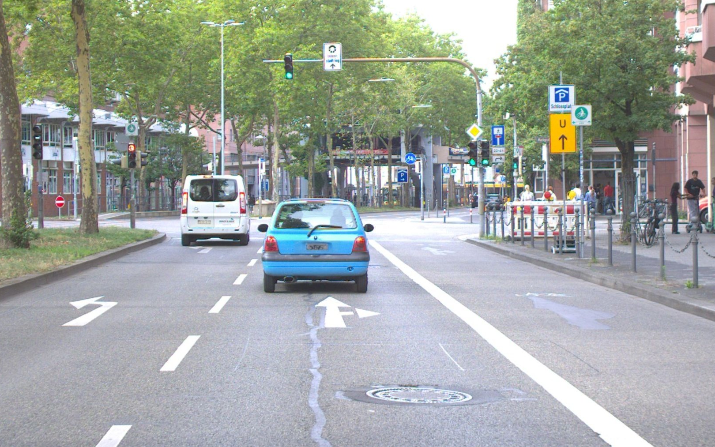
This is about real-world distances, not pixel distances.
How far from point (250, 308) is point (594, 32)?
22.3 meters

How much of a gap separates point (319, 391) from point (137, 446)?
2.60 m

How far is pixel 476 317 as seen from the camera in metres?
17.7

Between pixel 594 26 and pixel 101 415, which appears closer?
pixel 101 415

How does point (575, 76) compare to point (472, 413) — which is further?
point (575, 76)

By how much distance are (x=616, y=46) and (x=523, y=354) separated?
78.4 ft

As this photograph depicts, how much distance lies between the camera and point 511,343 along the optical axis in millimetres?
14727

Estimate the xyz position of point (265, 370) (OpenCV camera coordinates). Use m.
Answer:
(-0.76, 1.20, 12.38)

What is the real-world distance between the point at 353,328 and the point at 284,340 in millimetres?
1379

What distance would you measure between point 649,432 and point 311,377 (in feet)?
10.8

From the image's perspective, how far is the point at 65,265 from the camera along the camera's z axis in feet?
82.0

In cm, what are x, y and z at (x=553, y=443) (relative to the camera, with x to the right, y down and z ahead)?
(118, 131, 909)

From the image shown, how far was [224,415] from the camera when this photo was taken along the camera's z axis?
32.9 ft

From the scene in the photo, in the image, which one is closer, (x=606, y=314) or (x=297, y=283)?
(x=606, y=314)

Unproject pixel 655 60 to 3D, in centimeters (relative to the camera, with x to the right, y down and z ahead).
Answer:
(732, -397, 3707)

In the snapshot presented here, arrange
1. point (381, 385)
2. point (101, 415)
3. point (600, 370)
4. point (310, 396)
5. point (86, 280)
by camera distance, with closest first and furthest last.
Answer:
point (101, 415) < point (310, 396) < point (381, 385) < point (600, 370) < point (86, 280)

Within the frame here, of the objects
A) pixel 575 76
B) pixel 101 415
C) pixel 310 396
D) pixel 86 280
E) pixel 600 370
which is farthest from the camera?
pixel 575 76

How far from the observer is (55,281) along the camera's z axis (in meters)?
23.3

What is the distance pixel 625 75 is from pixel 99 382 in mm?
26964

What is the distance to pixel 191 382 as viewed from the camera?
11640mm

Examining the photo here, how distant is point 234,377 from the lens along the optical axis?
12014 millimetres

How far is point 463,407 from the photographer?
10.4 m

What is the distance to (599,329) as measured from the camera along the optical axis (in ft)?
53.5
